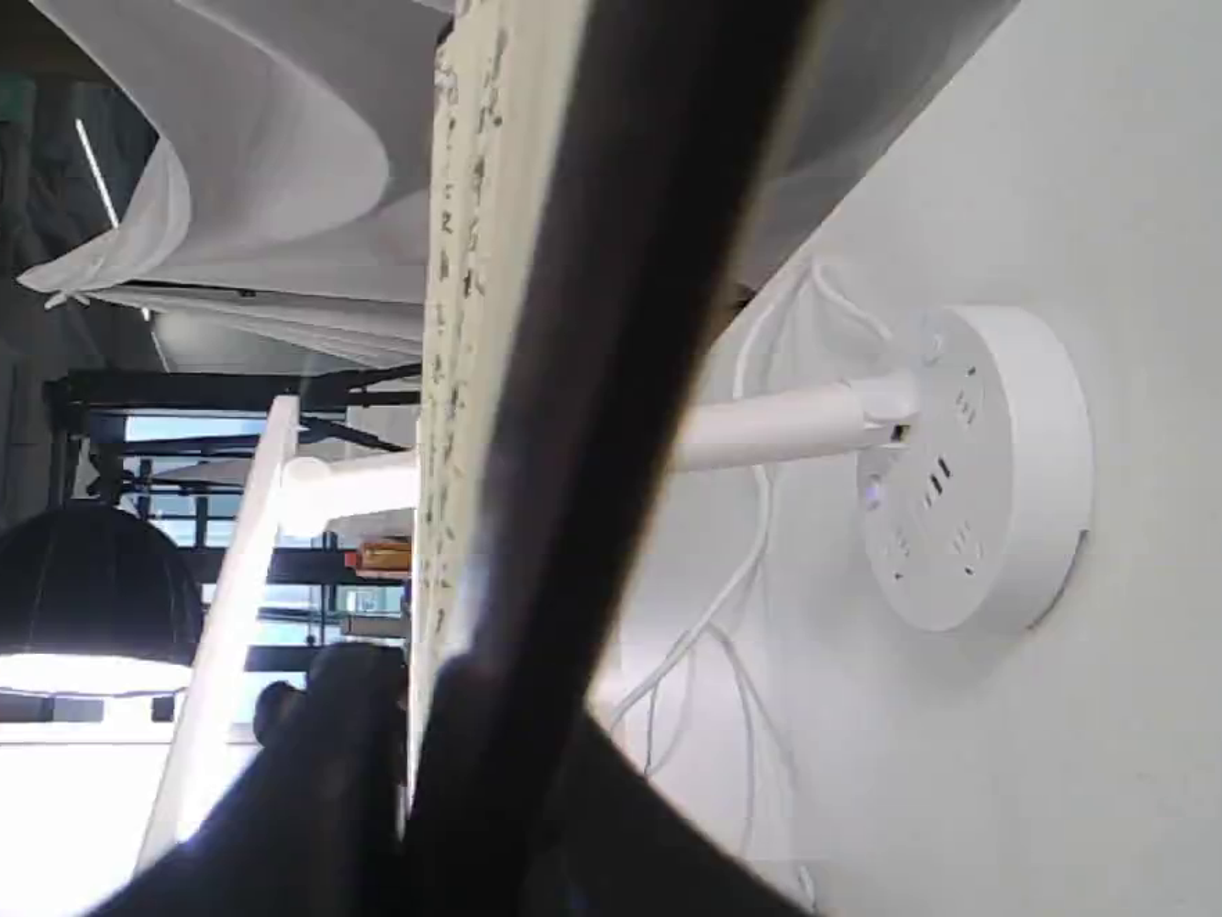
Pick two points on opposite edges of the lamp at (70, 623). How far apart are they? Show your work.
Actual size ≈ 58.9 cm
Endpoints: (62, 696), (86, 502)
Size in the image = √((86 − 62)² + (696 − 502)²) = 195 px
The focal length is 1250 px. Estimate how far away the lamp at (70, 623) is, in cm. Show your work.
Depth = focal length × actual size ÷ size in the image = 1250 × 58.9 ÷ 195 = 377.6 cm
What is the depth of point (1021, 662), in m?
0.540
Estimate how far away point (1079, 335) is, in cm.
50.2
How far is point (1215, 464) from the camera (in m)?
0.426
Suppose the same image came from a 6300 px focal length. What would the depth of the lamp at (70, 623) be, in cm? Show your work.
Depth = focal length × actual size ÷ size in the image = 6300 × 58.9 ÷ 195 = 1902.9 cm
